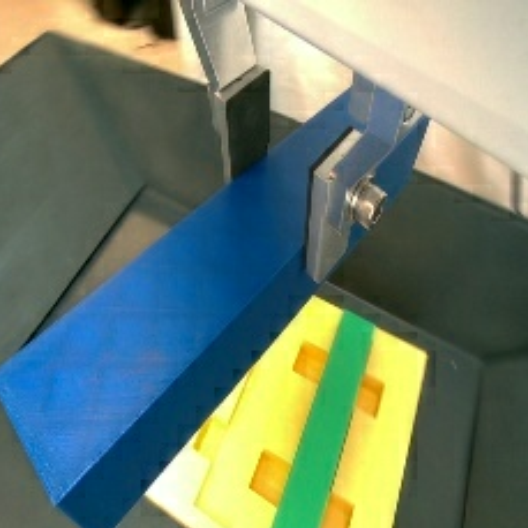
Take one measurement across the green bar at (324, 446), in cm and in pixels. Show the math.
True size ≈ 3.7 cm
Opposite edges: (300, 440), (340, 451)
Size in pixels = √((340 - 300)² + (451 - 440)²) = 41 px
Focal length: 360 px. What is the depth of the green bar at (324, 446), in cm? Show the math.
Depth = focal length × true size / size in pixels = 360 × 3.7 / 41 = 32.5 cm
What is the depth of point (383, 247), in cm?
44.1
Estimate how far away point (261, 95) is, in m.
0.135
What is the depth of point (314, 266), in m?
0.126
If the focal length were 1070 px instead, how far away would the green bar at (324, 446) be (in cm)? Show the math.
Depth = focal length × true size / size in pixels = 1070 × 3.7 / 41 = 96.6 cm
